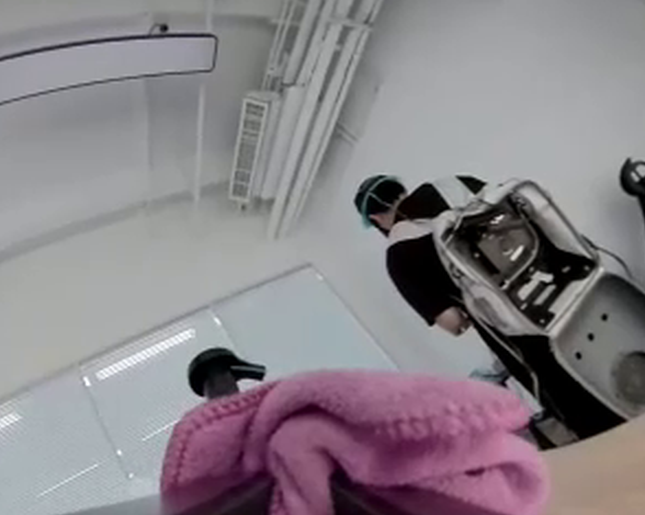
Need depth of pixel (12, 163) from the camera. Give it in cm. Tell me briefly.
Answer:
The distance from the camera to pixel (12, 163) is 165.3 centimetres.
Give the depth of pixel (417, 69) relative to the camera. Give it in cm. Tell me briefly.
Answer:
Measured from the camera, pixel (417, 69) is 211.4 centimetres away.
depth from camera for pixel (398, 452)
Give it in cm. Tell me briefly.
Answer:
From the lens, pixel (398, 452) is about 8.7 centimetres away.
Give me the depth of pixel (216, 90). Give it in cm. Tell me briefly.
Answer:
In this image, the depth of pixel (216, 90) is roughly 230.4 centimetres.
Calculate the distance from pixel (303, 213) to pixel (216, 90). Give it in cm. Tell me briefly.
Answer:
The real-world distance between pixel (303, 213) and pixel (216, 90) is approximately 143.9 centimetres.
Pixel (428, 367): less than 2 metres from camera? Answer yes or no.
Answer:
No
